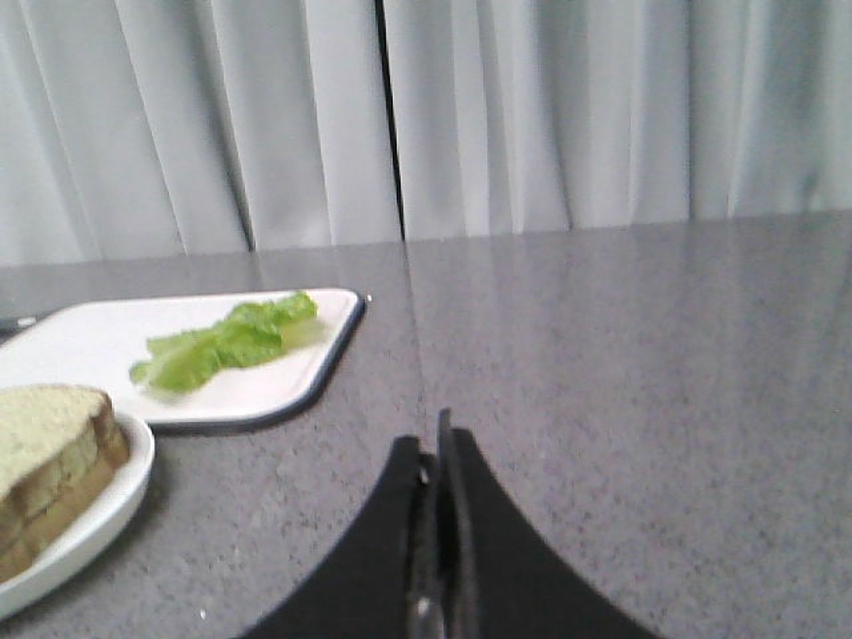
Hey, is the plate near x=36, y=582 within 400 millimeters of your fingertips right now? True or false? true
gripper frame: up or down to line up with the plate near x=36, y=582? down
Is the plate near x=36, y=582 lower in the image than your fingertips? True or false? true
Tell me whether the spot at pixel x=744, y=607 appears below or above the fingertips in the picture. below
